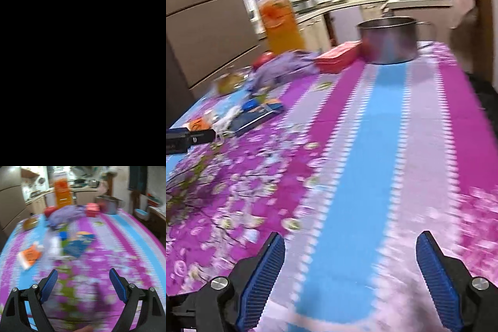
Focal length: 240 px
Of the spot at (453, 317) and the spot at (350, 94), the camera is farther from the spot at (350, 94).
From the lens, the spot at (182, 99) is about 886 mm away.
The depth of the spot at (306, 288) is 169 mm.
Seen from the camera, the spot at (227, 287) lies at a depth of 73 mm.
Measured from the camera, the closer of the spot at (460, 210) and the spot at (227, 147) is the spot at (460, 210).
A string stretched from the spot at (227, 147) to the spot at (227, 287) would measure 332 mm.
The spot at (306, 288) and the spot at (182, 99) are 1040 mm apart.
